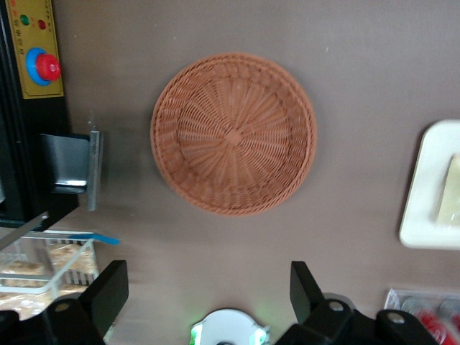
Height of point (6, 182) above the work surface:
15.5 cm
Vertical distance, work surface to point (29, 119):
11.2 cm
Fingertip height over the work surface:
40.7 cm
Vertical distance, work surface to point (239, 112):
1.6 cm
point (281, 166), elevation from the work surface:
1.8 cm
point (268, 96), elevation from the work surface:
1.7 cm
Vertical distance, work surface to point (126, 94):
0.0 cm
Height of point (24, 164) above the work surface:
13.8 cm
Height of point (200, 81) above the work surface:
2.7 cm
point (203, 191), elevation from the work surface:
3.3 cm
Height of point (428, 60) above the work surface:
0.0 cm
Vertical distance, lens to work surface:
54.0 cm
